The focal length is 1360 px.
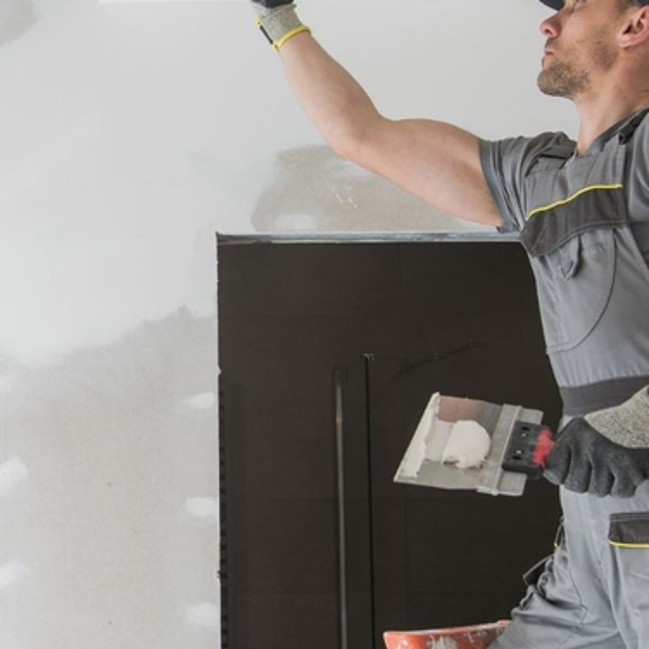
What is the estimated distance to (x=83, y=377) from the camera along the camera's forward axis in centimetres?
312

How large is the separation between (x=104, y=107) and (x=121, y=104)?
41 mm

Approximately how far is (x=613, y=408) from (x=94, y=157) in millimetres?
1846

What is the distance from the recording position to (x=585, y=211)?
189 cm

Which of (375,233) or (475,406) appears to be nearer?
(475,406)

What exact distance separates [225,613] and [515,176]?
136 cm

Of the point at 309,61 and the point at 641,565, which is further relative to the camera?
the point at 309,61

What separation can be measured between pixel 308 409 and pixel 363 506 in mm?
258

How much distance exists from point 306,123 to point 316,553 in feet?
3.29

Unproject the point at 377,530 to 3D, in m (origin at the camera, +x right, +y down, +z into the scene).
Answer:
(0.12, 0.48, 3.15)

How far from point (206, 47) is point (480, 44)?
2.15ft

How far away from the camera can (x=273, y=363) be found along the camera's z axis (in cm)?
317

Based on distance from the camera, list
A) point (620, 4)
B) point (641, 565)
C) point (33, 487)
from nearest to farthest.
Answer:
1. point (641, 565)
2. point (620, 4)
3. point (33, 487)

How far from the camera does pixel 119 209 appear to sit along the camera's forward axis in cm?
319

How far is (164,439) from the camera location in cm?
310

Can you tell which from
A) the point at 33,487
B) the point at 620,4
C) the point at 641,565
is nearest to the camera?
the point at 641,565

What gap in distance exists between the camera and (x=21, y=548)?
306 cm

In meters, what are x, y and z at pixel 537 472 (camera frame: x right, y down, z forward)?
(0.28, 0.19, 1.76)

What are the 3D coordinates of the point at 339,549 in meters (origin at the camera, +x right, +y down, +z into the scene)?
(0.03, 0.52, 3.14)

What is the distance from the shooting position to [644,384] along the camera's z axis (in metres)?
1.79

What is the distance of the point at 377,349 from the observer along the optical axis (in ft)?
10.5

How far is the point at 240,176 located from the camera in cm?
321

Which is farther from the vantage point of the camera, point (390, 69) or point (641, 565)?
point (390, 69)
